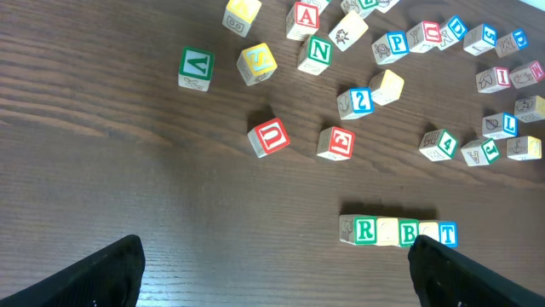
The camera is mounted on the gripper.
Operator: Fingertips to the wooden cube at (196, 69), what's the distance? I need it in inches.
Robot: The fingertips are 9 inches from the wooden cube at (196, 69).
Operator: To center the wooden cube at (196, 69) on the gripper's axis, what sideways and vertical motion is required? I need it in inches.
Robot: The in-plane displacement from the gripper axis to the wooden cube at (196, 69) amounts to 3 inches to the left and 1 inch up.
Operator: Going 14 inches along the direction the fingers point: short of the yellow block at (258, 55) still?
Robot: No
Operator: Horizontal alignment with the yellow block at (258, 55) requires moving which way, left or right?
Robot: The yellow block at (258, 55)? left.
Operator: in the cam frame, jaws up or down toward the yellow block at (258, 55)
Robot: Nudge it up.
